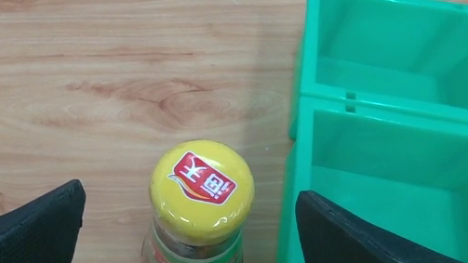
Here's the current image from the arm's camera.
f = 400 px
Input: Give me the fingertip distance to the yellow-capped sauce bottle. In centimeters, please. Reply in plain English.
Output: Straight-line range from the fingertips to the yellow-capped sauce bottle: 2.8 centimetres.
